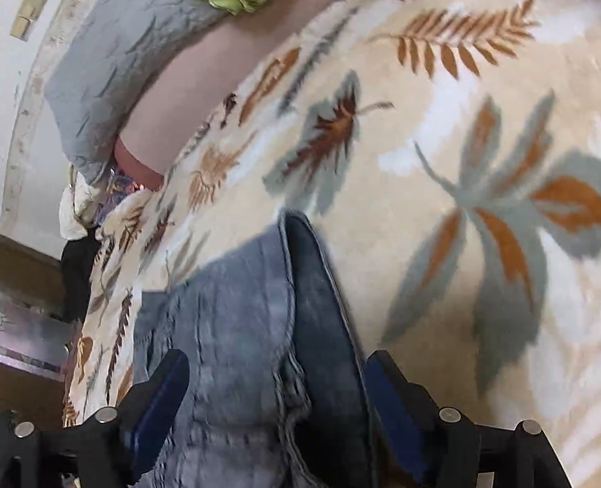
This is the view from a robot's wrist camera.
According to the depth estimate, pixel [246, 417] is 145 mm from the camera.
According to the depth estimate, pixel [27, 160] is 839 mm from the camera.
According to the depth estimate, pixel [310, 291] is 184 mm from the camera.
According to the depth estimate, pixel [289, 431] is 130 mm from the camera.
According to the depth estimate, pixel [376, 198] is 204 mm from the camera.
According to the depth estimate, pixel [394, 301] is 162 mm from the camera.
